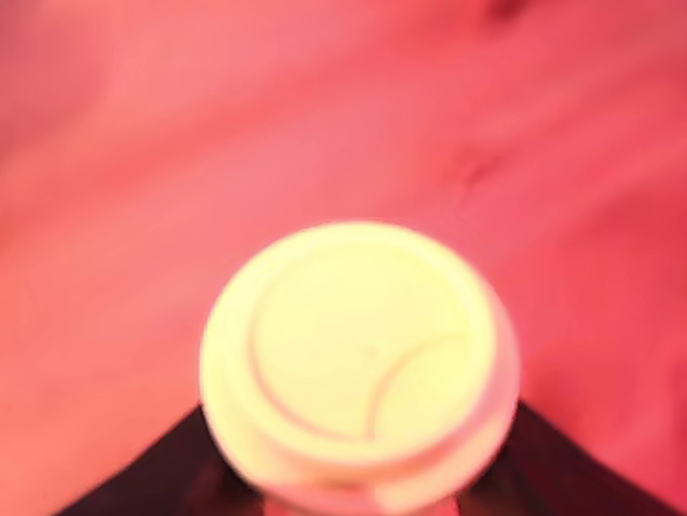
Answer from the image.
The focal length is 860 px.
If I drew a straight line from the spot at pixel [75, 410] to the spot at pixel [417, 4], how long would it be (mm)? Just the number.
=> 317
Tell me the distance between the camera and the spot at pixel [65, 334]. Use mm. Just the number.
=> 381
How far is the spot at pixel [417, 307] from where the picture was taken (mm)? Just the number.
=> 94
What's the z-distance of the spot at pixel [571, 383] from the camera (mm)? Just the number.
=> 362
